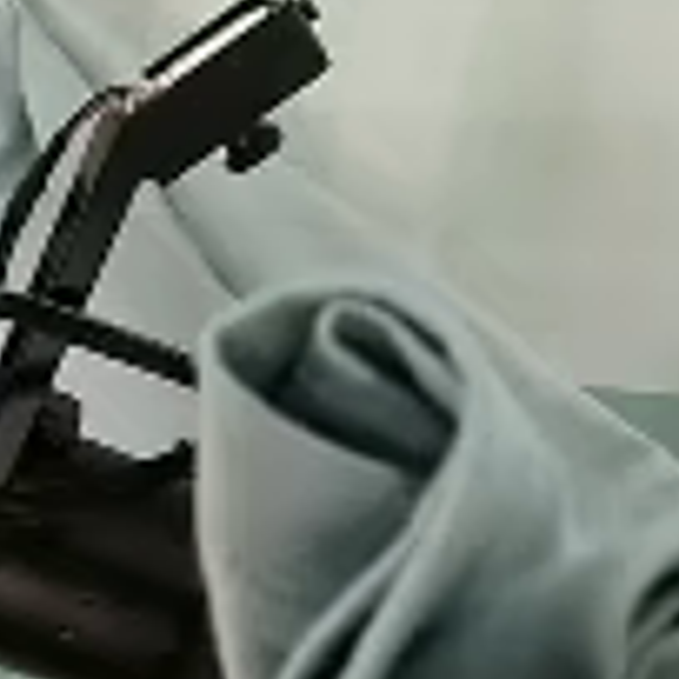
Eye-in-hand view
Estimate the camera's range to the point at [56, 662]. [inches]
15.4 inches

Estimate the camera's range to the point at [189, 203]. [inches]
20.2 inches

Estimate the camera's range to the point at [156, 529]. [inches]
15.3 inches

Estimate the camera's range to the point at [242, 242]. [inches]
19.7 inches

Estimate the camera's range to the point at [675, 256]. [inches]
17.7 inches

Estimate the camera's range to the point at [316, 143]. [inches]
20.0 inches

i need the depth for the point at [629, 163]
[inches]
18.1 inches

